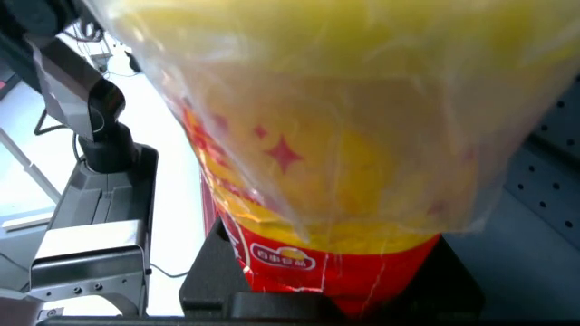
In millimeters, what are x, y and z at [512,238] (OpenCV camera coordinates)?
(208, 70, 272)

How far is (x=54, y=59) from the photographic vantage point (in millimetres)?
410

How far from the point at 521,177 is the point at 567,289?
0.109m

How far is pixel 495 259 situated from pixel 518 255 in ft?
0.070

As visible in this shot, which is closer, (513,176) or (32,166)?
(513,176)

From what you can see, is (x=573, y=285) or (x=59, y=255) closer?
(x=573, y=285)

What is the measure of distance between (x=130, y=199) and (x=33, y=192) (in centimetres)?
124.9

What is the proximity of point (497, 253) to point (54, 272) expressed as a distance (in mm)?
541

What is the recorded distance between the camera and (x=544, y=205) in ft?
0.938

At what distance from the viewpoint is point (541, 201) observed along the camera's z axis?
286 millimetres

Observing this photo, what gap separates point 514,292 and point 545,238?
0.069 m

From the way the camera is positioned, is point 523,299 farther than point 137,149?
No

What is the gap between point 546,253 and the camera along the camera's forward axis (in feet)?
0.852

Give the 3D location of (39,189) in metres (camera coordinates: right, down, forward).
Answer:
(-1.157, 0.125, 1.364)

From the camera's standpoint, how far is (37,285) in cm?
40.4

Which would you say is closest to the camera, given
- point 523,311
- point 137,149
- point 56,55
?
point 523,311

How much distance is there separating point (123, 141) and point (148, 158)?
0.223 ft

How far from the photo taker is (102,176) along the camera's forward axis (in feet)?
1.721

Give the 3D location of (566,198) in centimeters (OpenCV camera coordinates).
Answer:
(25.4, 3.3, 26.7)

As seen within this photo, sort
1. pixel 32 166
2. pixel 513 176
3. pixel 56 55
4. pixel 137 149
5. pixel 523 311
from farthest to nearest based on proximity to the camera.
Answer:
1. pixel 32 166
2. pixel 137 149
3. pixel 56 55
4. pixel 513 176
5. pixel 523 311

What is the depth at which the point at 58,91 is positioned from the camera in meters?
0.432

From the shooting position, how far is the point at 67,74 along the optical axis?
42.1 cm

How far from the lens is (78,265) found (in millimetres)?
419
